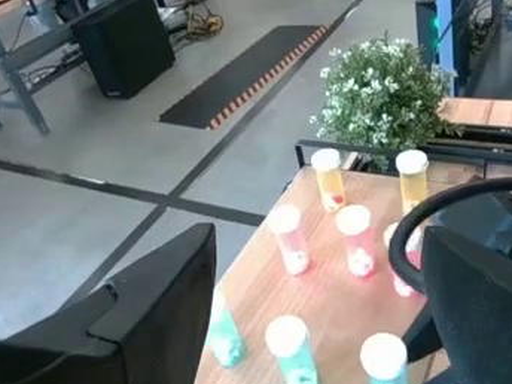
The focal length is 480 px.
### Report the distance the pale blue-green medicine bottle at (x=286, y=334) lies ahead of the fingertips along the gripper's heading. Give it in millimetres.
161 mm

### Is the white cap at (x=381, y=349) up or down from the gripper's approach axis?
down

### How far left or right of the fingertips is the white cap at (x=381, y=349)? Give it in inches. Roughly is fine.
right by 2 in

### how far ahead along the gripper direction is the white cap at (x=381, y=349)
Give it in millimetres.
129 mm

